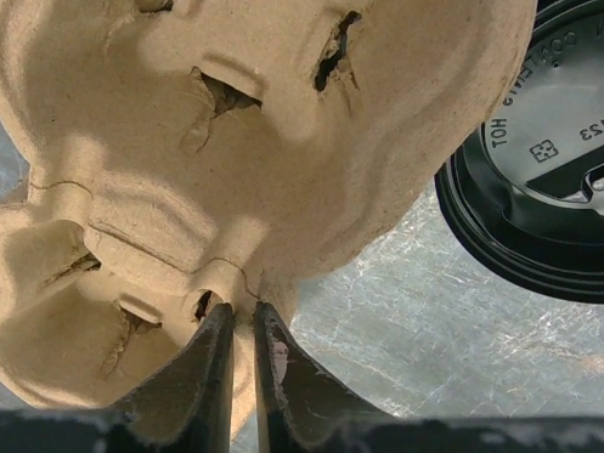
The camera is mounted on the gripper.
- What is the distance between pixel (207, 162) and pixel (322, 32), measured point to point?
A: 0.046m B: 0.085m
- A
- I'd like the distance from the camera to pixel (207, 162).
A: 0.143m B: 1.413m C: 0.306m D: 0.658m
- A
- How far is pixel (84, 214) to pixel (551, 224)?
A: 0.145m B: 0.068m
- A
- Which of these is closer to the viewer: pixel (84, 211) or pixel (468, 381)?
A: pixel (468, 381) B: pixel (84, 211)
- B
- What depth does the camera see pixel (356, 327) at?
A: 0.462m B: 0.876m C: 0.128m D: 0.243m
- D
